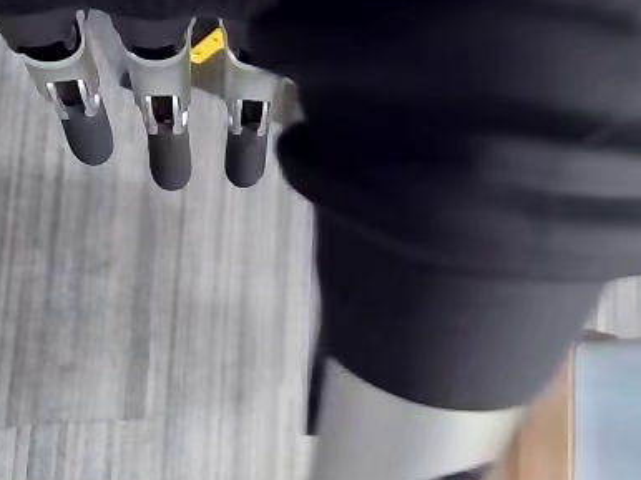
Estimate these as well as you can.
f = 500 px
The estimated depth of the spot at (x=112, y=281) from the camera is 64.4 centimeters.
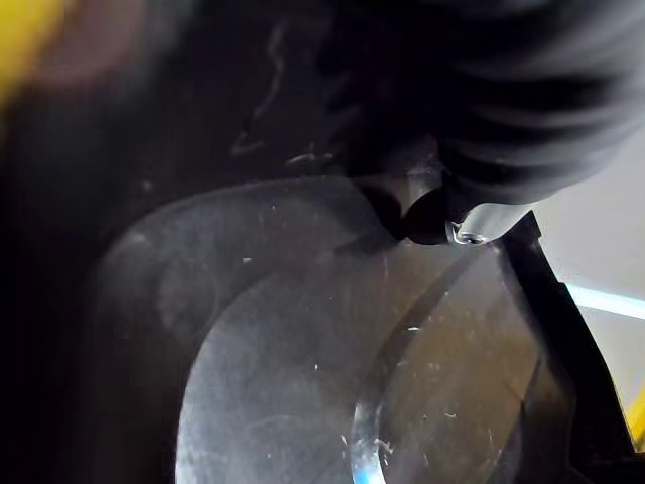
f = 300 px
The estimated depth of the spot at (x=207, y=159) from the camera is 8.5 centimeters.
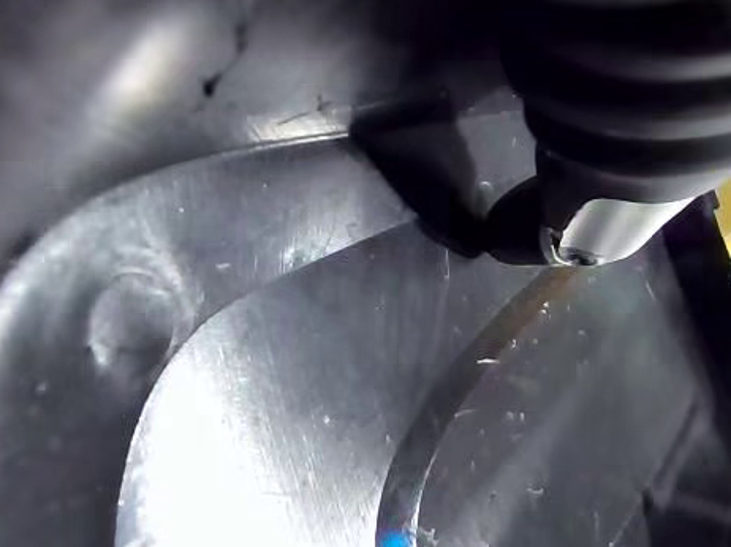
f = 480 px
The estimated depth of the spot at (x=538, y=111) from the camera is 8.0 centimeters.
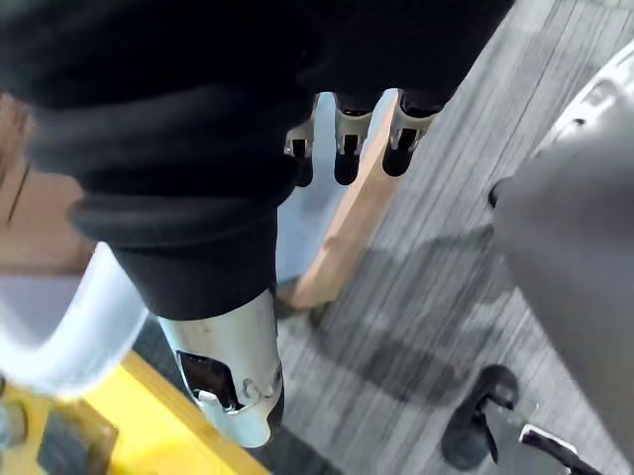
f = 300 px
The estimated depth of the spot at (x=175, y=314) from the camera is 6.0 centimeters.
